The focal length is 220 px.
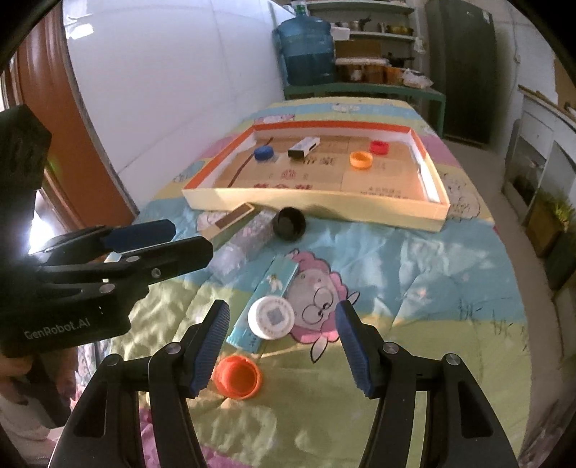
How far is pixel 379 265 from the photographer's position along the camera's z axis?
0.562 feet

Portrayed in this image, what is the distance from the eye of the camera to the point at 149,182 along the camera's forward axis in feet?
1.055

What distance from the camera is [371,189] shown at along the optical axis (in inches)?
9.29

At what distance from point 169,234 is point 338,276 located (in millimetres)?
140

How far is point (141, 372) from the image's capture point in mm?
61

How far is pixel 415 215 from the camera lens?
177 millimetres

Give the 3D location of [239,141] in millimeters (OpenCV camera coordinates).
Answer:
(-77, -184, 353)

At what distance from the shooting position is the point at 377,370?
65mm

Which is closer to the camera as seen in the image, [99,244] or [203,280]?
[99,244]

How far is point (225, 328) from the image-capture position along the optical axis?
108 mm

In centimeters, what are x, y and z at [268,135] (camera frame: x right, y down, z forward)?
(-3.1, -21.4, 39.2)

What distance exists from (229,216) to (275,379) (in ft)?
0.523

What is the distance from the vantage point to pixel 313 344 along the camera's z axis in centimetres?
13.9

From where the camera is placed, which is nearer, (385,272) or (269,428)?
(269,428)

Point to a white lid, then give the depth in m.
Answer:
[270, 318], 0.138 m

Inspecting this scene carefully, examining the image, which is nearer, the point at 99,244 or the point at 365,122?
the point at 99,244

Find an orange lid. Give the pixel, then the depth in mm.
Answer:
[236,376], 128 mm

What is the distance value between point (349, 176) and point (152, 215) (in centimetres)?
28.2

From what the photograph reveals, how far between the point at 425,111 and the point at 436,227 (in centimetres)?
235.4
